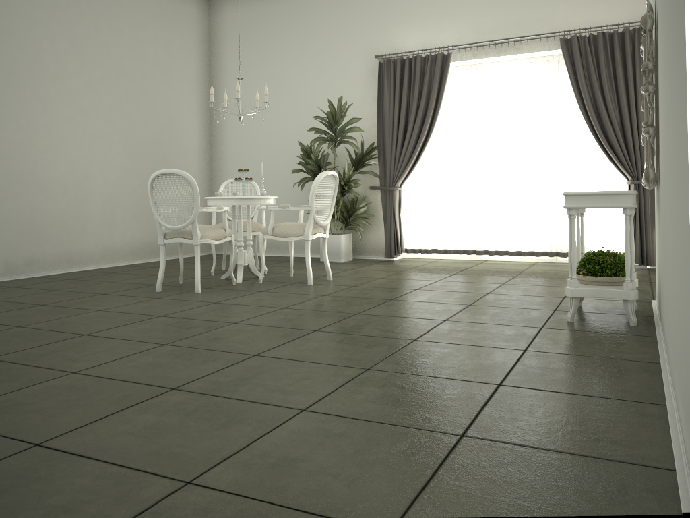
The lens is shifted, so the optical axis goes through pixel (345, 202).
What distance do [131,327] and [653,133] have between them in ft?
10.9

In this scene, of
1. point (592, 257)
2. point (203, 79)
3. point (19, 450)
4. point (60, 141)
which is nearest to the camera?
point (19, 450)

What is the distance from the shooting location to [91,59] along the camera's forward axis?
7178mm

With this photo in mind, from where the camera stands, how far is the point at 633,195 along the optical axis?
3.51 m

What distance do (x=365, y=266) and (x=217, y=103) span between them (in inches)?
147

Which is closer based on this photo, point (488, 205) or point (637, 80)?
point (637, 80)

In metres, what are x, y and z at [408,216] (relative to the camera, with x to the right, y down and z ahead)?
(0.86, 0.18, 8.01)

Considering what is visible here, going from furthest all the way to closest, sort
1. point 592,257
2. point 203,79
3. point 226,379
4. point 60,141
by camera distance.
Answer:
point 203,79 > point 60,141 > point 592,257 > point 226,379

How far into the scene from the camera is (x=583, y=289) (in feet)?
12.0

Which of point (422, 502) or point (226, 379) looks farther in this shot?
point (226, 379)

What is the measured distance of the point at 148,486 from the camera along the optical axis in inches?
62.7

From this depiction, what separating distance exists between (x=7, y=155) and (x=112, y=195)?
4.70ft

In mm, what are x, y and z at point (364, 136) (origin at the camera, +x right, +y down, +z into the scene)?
(259, -889, 8009)

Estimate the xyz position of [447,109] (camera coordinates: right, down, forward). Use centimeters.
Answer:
(128, -117, 746)

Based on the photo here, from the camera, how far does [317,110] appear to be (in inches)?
328

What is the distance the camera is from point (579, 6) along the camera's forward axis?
6811mm

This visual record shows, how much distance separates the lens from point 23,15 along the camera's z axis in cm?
638

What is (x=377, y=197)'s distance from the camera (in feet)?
26.0

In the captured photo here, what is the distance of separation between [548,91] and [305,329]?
4.70 metres

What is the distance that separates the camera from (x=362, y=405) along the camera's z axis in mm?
2215

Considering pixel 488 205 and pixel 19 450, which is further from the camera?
pixel 488 205

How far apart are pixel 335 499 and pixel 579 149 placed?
608 centimetres

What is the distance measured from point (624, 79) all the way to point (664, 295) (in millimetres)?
4121
